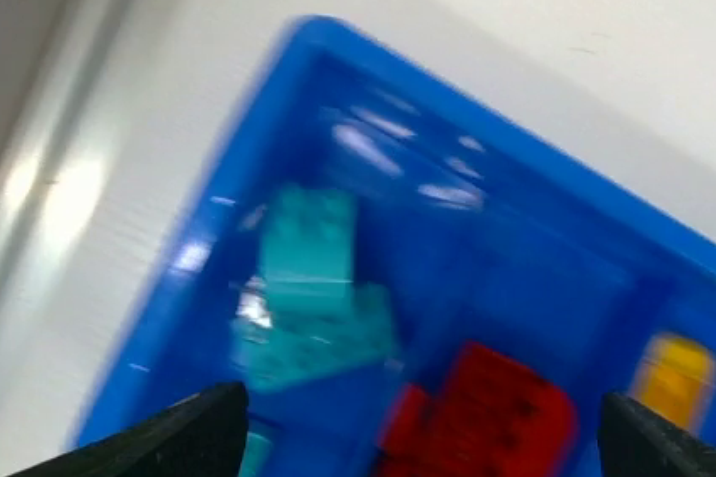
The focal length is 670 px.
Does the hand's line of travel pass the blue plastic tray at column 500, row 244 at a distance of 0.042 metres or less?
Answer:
No.
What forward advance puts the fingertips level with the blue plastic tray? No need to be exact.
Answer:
The blue plastic tray: 0.14 metres.
